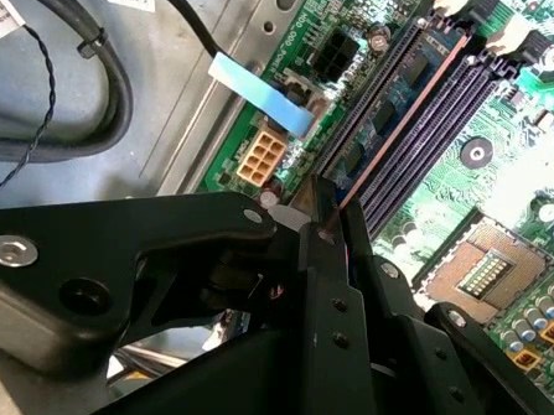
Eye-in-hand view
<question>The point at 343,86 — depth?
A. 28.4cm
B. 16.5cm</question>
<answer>B</answer>
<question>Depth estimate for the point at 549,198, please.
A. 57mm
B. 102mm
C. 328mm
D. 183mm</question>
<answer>D</answer>
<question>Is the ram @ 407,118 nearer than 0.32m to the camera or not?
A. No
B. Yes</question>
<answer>B</answer>
